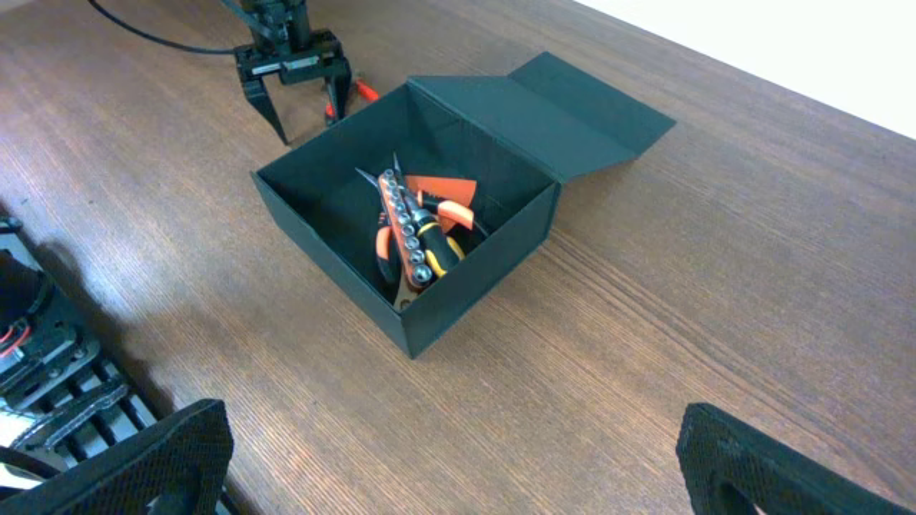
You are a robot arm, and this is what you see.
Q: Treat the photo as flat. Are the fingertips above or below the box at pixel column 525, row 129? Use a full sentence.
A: The fingertips appear below the box at pixel column 525, row 129 in the photo.
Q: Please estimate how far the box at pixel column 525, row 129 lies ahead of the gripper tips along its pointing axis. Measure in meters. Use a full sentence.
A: Only counting the approach direction, the box at pixel column 525, row 129 is forward of the fingertip plane by 0.402 m.
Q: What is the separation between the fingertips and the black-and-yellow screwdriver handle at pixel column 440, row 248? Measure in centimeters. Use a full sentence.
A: The gap from the gripper tips to the black-and-yellow screwdriver handle at pixel column 440, row 248 is around 31.2 cm.
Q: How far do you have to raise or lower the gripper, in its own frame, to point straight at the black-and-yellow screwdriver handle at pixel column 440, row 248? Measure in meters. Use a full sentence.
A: The TCP, moving up or down in gripper coordinates to center on the black-and-yellow screwdriver handle at pixel column 440, row 248, needs to go 0.090 m down.
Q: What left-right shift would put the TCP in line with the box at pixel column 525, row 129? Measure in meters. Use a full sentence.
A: Laterally, the box at pixel column 525, row 129 lies away from the gripper tips by 0.069 m right.
